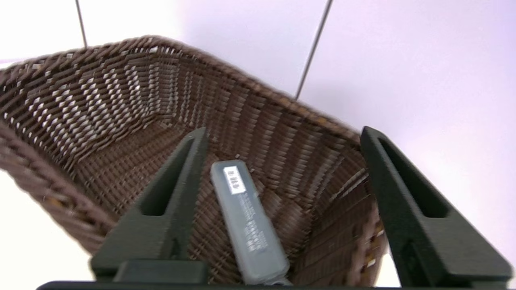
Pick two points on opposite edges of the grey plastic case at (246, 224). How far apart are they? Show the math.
Actual size ≈ 4.1 cm
Opposite edges: (228, 230), (268, 218)
Size in the image = √((268 - 228)² + (230 - 218)²) = 42 px
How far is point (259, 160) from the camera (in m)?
0.30
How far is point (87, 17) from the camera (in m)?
0.43
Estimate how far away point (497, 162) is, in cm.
19.4
